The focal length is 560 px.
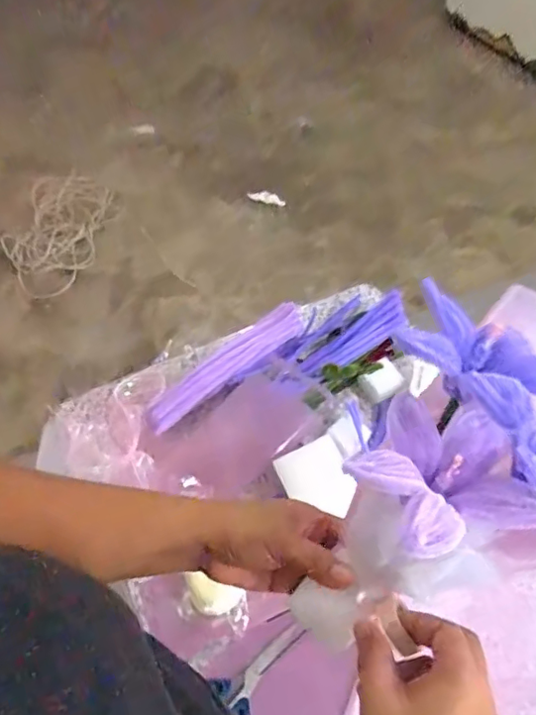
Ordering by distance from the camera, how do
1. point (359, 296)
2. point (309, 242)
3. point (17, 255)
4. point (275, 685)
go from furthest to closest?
point (309, 242) → point (17, 255) → point (359, 296) → point (275, 685)

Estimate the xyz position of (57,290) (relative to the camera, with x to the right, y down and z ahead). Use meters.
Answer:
(-0.788, -0.247, 2.080)

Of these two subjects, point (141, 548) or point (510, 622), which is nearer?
point (141, 548)

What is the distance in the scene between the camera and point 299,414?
2.781 ft

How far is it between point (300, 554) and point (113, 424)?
0.498 metres

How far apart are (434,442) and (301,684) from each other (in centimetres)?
41.1

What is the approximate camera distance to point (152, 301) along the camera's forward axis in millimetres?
1915

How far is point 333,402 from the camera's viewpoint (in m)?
0.870

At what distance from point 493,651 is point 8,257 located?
1.980 m

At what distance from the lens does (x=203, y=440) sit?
81.9cm

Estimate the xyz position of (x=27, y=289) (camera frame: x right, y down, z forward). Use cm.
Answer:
(-90.0, -25.0, 206.7)

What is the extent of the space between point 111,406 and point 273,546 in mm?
529

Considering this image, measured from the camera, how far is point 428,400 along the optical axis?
416 mm

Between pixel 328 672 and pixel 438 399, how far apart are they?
1.289 feet

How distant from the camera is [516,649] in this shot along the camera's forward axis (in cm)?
67.2

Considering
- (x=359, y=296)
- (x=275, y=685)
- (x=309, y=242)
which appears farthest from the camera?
(x=309, y=242)

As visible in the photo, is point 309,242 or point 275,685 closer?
point 275,685

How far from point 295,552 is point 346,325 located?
59.8 cm

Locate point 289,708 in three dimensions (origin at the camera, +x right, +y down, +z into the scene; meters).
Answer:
(0.024, 0.397, 0.607)

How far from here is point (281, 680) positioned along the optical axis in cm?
62.0

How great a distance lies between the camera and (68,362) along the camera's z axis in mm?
1814

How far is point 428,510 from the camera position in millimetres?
326

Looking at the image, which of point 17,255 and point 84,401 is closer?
point 84,401
